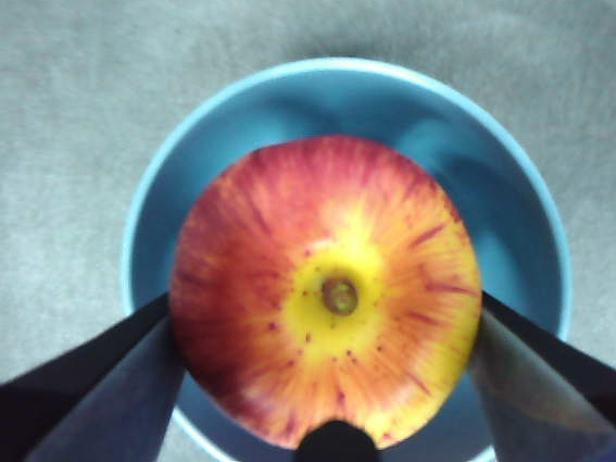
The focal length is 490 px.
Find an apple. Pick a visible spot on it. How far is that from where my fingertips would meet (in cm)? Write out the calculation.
Where the fingertips would meet: pixel (329, 294), depth ≈ 13.4 cm
Apple: pixel (325, 290), depth ≈ 9.5 cm
Forward = object depth − fingertip depth = 9.5 − 13.4 = -3.9 cm
Right of the fingertips ≈ -0.1 cm
Down from the fingertips ≈ -0.8 cm
Straight-line distance = √(forward² + right² + down²) = √((-3.9)² + (-0.1)² + (-0.8)²) = 4.0 cm
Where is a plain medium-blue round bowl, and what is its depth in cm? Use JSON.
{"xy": [388, 103], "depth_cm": 14.4}
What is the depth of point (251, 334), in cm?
9.3
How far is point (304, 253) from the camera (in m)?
0.095
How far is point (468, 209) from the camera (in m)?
0.163
